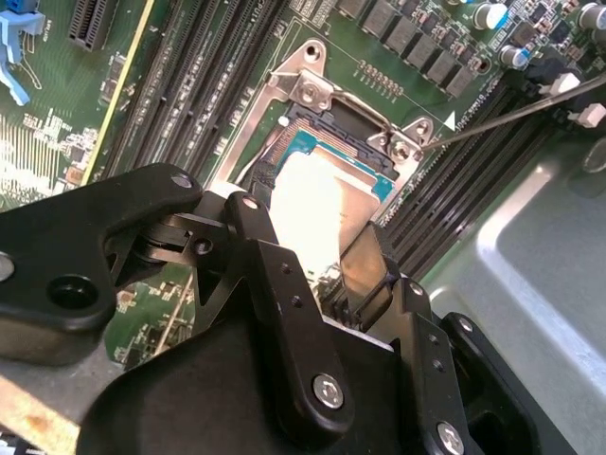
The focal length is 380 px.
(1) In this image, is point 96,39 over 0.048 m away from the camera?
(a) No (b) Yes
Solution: b
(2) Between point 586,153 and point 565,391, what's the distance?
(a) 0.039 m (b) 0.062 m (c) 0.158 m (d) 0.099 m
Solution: d
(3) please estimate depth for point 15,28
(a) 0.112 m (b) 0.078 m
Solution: a
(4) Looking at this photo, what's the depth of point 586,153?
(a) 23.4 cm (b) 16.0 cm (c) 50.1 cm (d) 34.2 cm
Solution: b
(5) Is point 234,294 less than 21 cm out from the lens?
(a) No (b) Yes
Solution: b
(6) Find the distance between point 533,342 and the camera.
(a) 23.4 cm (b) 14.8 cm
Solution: b
